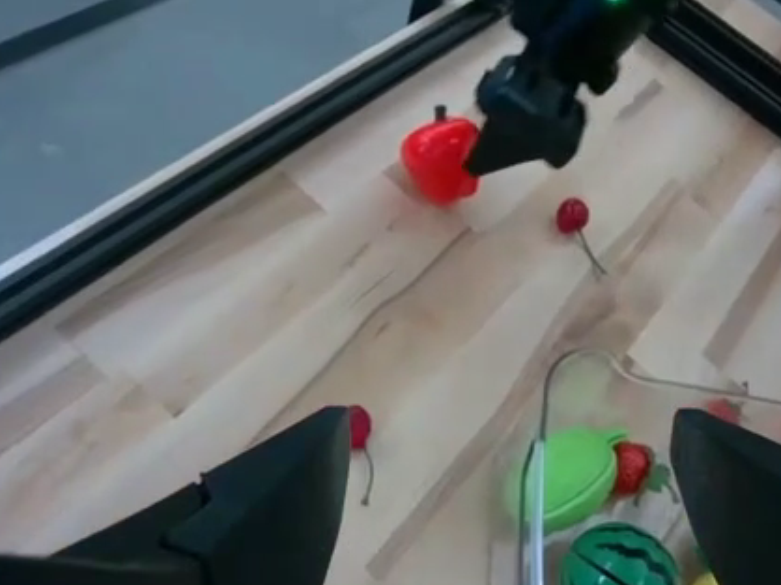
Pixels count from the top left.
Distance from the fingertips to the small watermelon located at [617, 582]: 23.0cm.
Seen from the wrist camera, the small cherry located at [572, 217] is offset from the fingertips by 7.3cm to the right.
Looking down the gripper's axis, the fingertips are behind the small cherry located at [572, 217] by 35.7cm.
